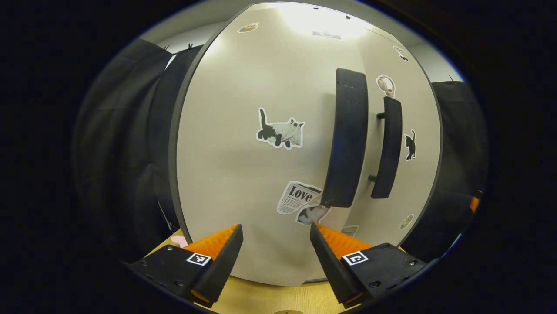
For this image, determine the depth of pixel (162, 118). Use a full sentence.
Along the camera's viewing axis, pixel (162, 118) is 592 mm out.

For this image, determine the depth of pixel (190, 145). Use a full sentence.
Along the camera's viewing axis, pixel (190, 145) is 157 mm out.

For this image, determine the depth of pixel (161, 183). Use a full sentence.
Along the camera's viewing axis, pixel (161, 183) is 625 mm out.

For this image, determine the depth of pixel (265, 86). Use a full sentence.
Along the camera's viewing axis, pixel (265, 86) is 138 mm out.

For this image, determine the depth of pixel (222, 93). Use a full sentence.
Along the camera's viewing axis, pixel (222, 93) is 143 mm out.

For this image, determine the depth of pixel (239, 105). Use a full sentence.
Along the camera's viewing axis, pixel (239, 105) is 144 mm out.

